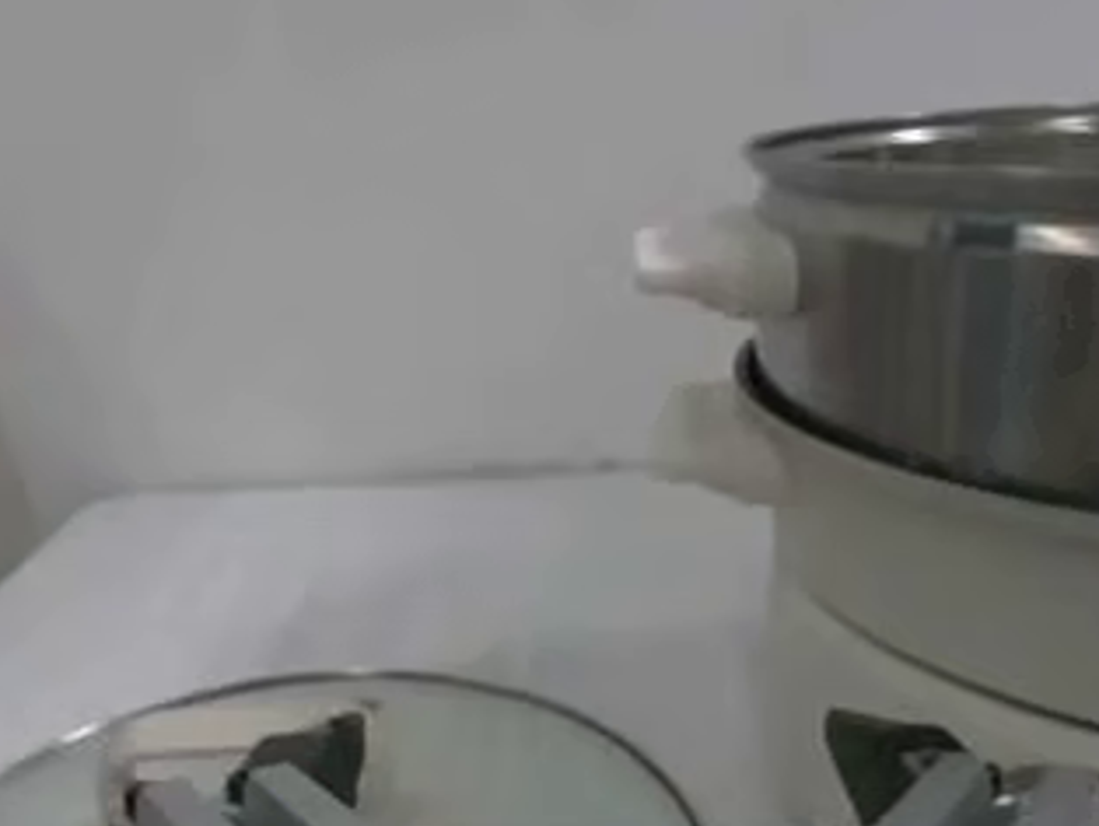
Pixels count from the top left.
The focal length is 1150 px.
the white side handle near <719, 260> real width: 1.8 in
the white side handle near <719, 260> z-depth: 12.7 in
